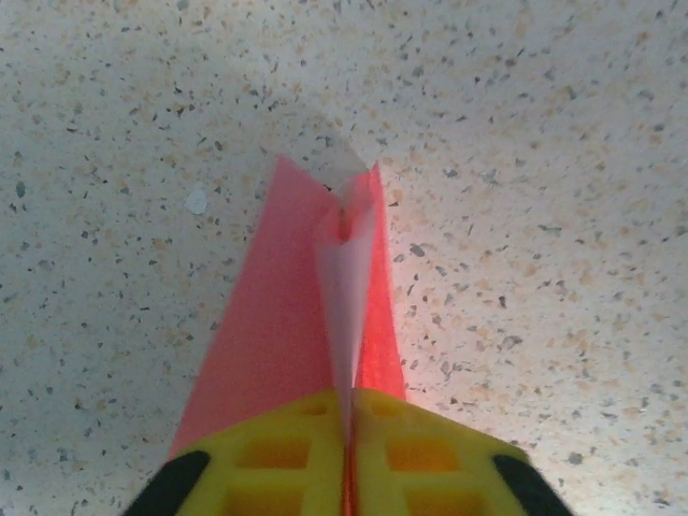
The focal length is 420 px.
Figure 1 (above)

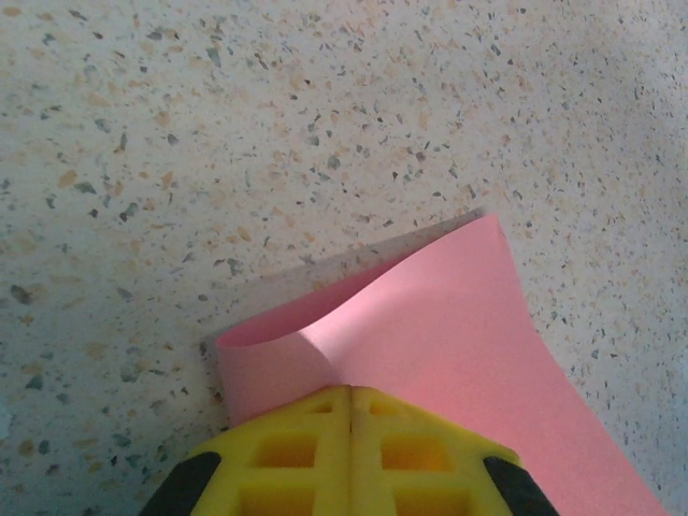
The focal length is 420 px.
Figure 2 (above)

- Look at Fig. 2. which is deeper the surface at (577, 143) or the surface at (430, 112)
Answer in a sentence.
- It would be the surface at (577, 143).
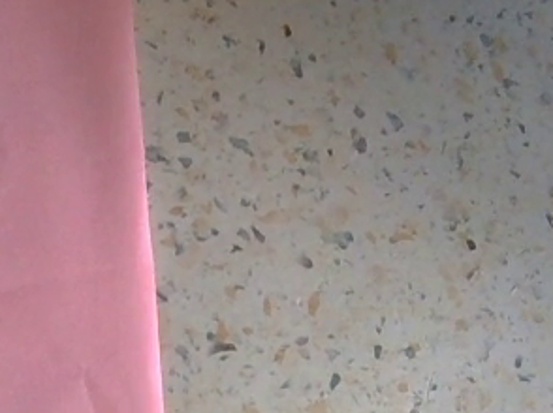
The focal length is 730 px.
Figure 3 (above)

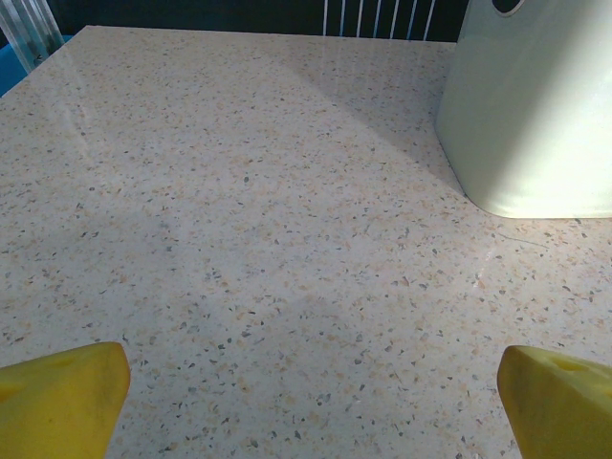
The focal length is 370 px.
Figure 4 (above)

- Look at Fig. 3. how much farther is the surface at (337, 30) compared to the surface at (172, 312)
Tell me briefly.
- Just about 3 cm.
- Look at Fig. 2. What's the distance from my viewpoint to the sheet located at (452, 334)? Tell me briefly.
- 12 cm or so.
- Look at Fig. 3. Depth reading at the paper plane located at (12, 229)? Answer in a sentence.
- It's roughly 9 cm from the lens.
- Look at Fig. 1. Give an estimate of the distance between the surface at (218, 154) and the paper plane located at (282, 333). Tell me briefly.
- roughly 6 cm
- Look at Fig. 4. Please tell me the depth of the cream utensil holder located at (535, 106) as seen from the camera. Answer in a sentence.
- It's 18 cm away.
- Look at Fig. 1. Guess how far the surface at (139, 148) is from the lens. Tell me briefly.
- Maybe 14 cm.
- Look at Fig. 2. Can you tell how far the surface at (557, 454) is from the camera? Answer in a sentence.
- The camera is 14 cm from the surface at (557, 454).
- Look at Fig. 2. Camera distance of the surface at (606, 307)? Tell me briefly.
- 16 cm from the camera.
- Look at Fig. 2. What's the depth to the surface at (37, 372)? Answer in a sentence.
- It's about 7 cm away.
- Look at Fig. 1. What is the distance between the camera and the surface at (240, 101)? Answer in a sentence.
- It's 14 cm away.
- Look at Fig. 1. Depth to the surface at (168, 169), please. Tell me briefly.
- Depth: 14 cm.
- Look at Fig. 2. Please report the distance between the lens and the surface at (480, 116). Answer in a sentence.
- It's about 14 cm away.
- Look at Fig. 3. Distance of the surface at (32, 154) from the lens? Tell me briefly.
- About 10 cm.
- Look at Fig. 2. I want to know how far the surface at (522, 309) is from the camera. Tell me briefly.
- 13 cm from the camera.
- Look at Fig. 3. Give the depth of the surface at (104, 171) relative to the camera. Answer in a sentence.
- It's roughly 10 cm from the lens.
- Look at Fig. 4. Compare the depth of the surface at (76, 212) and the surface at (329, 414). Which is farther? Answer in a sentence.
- That's the surface at (76, 212).
